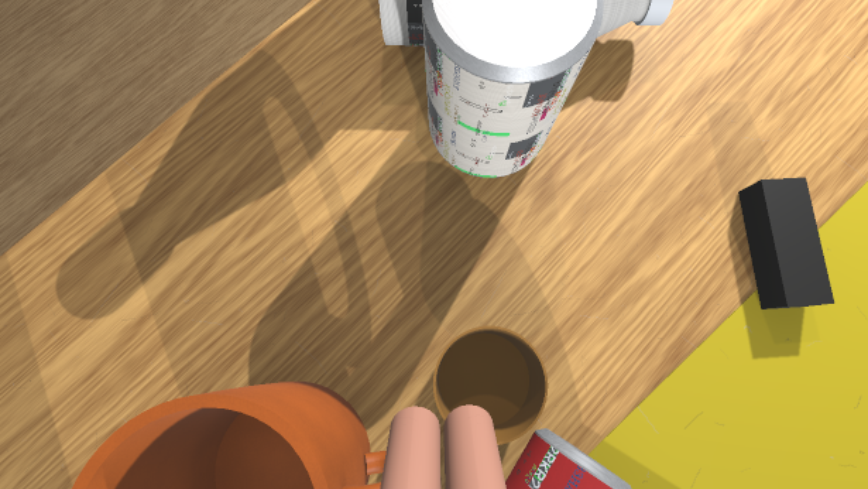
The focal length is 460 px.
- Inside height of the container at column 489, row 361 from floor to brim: 3.5 cm
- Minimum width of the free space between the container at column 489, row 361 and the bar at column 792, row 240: 14.1 cm
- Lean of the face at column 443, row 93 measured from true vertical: 0°
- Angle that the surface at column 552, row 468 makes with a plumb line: 48°
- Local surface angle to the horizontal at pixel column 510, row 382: 0°
